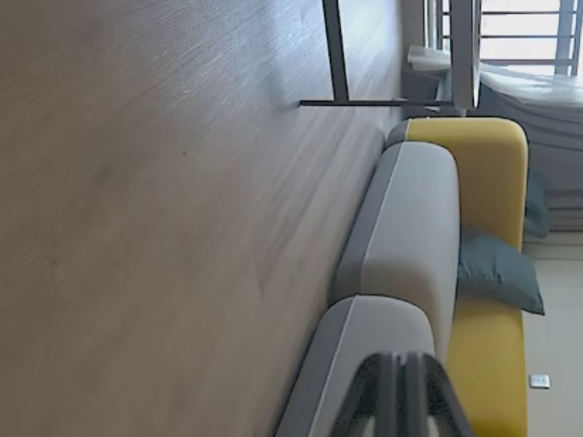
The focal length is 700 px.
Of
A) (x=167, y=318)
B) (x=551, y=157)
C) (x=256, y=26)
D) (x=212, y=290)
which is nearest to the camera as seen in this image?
(x=167, y=318)

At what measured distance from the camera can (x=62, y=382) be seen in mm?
872

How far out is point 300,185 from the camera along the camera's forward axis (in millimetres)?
1840

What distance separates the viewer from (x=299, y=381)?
1.700 meters

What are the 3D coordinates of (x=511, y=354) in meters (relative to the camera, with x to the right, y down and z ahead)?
(0.835, 0.519, 2.532)

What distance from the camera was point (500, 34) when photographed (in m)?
3.907

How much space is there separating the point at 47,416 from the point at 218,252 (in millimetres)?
542

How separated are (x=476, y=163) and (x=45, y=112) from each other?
8.045 feet

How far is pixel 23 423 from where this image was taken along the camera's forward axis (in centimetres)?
80.1

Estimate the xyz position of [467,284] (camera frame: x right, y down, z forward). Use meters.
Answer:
(0.730, 0.274, 2.820)

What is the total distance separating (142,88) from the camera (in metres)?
1.075

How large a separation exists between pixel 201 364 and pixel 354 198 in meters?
1.363

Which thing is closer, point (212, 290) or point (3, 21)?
point (3, 21)

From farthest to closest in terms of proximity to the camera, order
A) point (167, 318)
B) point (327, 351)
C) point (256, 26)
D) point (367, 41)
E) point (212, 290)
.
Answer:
point (367, 41) → point (327, 351) → point (256, 26) → point (212, 290) → point (167, 318)

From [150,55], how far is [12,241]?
410 millimetres

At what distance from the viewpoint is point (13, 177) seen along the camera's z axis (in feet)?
2.651

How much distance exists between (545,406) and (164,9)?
227.9cm

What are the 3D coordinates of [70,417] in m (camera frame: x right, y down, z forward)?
(-0.269, 0.246, 0.886)

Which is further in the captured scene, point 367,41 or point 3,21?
point 367,41

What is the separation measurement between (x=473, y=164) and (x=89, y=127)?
236.5cm

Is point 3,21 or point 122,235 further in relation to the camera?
point 122,235

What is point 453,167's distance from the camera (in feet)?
9.409

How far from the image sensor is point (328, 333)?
1852mm
